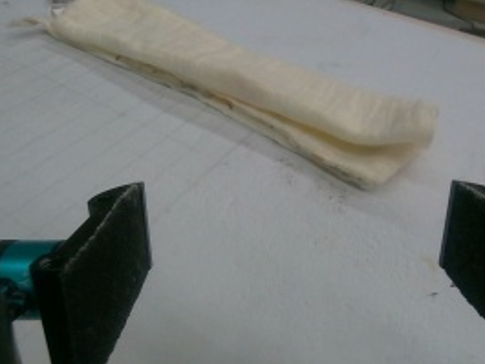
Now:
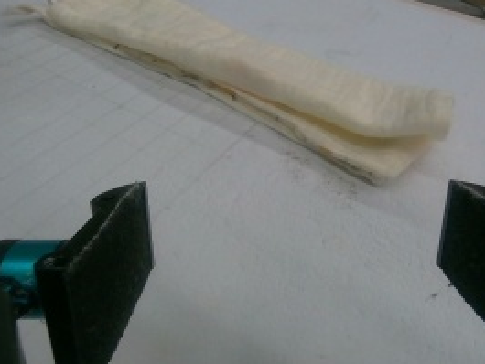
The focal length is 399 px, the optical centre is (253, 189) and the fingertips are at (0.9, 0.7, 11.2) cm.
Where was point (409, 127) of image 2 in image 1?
[396, 135]
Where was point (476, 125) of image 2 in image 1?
[460, 134]
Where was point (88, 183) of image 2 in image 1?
[91, 188]
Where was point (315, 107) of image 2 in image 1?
[308, 116]
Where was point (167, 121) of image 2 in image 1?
[166, 129]
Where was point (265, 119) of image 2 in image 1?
[260, 128]
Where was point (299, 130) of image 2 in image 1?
[292, 138]
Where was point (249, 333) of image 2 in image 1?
[245, 328]
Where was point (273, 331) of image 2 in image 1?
[268, 326]
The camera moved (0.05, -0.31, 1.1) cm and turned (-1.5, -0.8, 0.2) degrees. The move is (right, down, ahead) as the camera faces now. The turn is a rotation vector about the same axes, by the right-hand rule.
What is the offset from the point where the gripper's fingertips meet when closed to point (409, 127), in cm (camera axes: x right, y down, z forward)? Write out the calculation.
Same point in image 1: (396, 135)
Lens distortion: small
Corrected for the turn = (396, 135) rotated by (1.5, 0.8, -0.2) degrees = (403, 124)
Parallax in x = 403 - 409 = -6 px, too small to triangulate
Depth ~ 20.4 cm
Right of the camera = (x - centre x) * depth / focal length = (409 - 253) * 20.4 / 399 = 8.0 cm
Down from the camera = (y - centre y) * depth / focal length = (127 - 189) * 20.4 / 399 = -3.2 cm
From the fingertips = (right, down, depth) - fingertips = (8.0, -3.2, 20.4) - (0.9, 0.7, 11.2) = (7.1, -3.9, 9.2) cm
Would the fingertips close on that exact spot? no
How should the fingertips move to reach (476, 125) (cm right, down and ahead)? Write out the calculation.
Same point in image 1: (460, 134)
Lens distortion: small
Corrected for the turn = (460, 134) rotated by (1.5, 0.8, -0.2) degrees = (468, 122)
Parallax in x = 468 - 476 = -8 px, too small to triangulate
Depth ~ 26.4 cm
Right of the camera ~ 14.9 cm
Down from the camera ~ -4.3 cm
From the fingertips = (right, down, depth) - fingertips = (14.9, -4.3, 26.4) - (0.9, 0.7, 11.2) = (14.0, -5.0, 15.2) cm
Would the fingertips close on that exact spot? no
